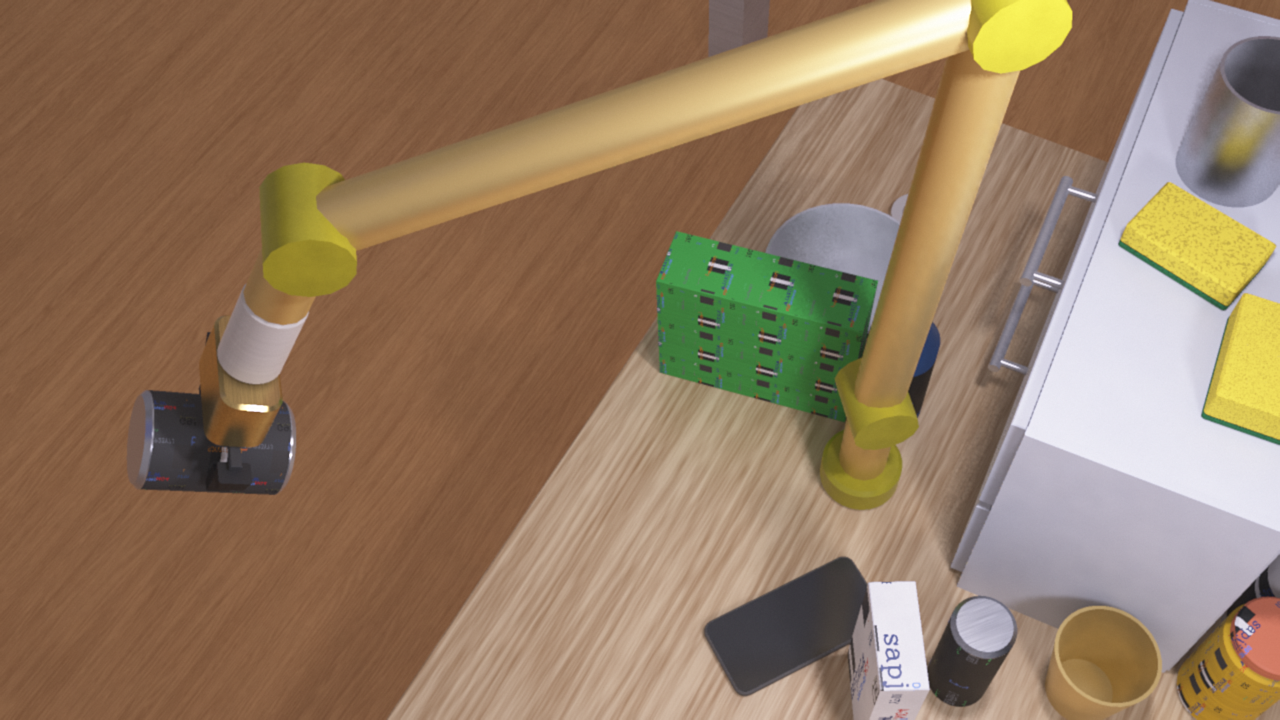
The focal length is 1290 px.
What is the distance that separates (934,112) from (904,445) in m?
0.513

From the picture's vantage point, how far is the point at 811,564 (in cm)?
121.0

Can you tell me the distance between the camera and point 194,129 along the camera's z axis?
2.667 metres

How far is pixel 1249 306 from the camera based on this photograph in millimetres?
959

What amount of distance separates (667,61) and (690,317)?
161.3 centimetres

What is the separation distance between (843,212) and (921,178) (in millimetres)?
500

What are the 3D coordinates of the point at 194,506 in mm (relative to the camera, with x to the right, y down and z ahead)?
(-761, 250, 2201)

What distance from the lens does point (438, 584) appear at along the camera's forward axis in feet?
6.921

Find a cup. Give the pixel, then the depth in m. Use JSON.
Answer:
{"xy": [1101, 664], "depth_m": 1.139}

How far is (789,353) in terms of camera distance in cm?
121.8

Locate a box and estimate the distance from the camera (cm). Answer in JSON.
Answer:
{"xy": [888, 654], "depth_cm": 99.0}

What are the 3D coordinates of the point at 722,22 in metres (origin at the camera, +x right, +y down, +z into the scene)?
(0.158, -0.647, 2.473)

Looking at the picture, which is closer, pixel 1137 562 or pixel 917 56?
pixel 917 56

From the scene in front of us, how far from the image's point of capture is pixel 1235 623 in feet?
3.344

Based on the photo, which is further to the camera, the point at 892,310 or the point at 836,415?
the point at 836,415

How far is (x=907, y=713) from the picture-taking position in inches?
40.32

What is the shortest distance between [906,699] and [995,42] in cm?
51.3

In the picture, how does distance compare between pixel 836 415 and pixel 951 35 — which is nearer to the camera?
pixel 951 35

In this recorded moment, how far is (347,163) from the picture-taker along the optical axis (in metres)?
2.602
